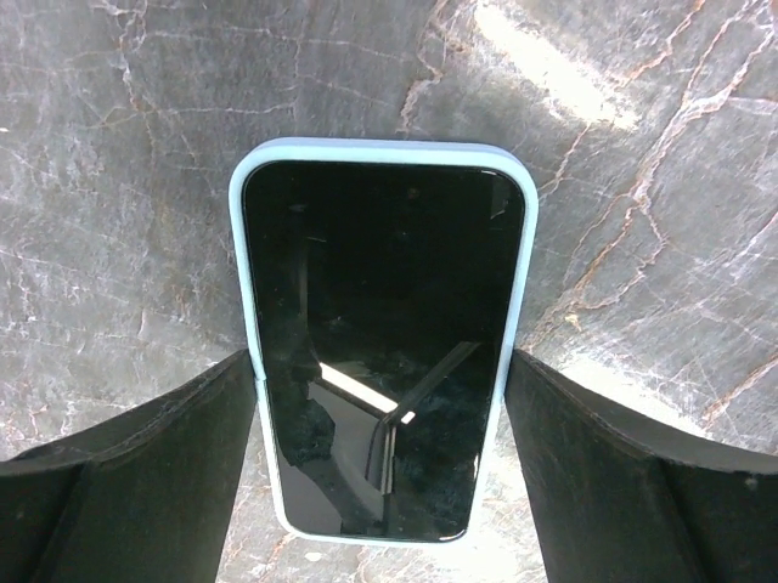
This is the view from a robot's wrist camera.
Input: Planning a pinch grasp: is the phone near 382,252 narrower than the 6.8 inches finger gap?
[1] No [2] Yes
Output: 2
